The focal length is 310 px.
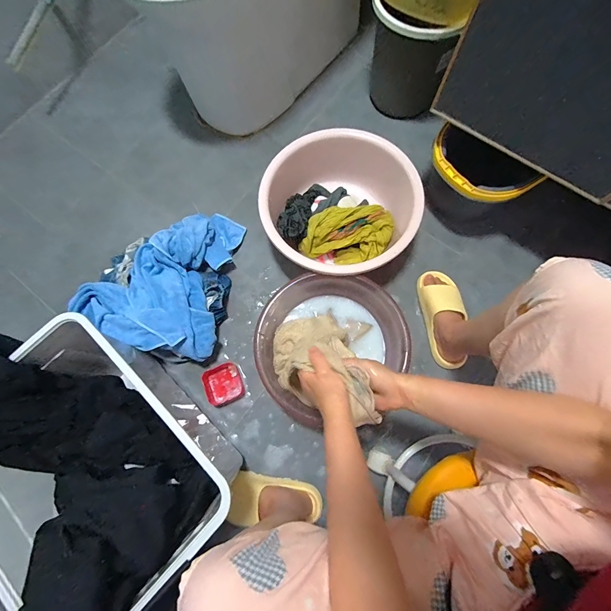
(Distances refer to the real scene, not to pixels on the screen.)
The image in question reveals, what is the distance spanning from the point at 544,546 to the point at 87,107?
1469 mm

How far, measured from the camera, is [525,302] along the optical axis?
382 millimetres

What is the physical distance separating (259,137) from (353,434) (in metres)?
0.90

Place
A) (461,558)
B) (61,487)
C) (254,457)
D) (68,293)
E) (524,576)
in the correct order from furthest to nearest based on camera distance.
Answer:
1. (68,293)
2. (254,457)
3. (61,487)
4. (461,558)
5. (524,576)

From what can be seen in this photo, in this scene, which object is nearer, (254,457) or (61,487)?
(61,487)

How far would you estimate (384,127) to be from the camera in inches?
37.02

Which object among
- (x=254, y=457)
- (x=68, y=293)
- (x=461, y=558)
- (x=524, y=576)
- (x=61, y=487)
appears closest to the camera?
(x=524, y=576)

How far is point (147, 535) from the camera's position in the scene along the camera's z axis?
468mm

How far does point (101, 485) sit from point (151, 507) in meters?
0.08

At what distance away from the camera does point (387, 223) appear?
30.26 inches

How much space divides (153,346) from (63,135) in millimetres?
804

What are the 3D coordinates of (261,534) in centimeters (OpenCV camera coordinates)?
(-5.1, 26.3, 35.4)

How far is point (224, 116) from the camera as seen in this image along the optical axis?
89.4 centimetres

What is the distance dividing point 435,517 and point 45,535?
1.760 feet

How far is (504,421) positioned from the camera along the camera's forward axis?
36.6 cm

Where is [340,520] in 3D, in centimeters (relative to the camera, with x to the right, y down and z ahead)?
(3.9, 23.3, 33.4)

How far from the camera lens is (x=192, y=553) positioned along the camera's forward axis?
0.45 m

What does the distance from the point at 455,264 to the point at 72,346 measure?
916 mm

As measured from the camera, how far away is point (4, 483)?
1.736 feet

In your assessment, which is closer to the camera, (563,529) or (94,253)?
(563,529)

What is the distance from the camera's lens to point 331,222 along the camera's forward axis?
2.506 feet

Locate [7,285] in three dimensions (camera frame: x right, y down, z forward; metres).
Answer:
(-0.811, -0.056, 0.836)

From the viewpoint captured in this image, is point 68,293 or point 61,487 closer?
point 61,487
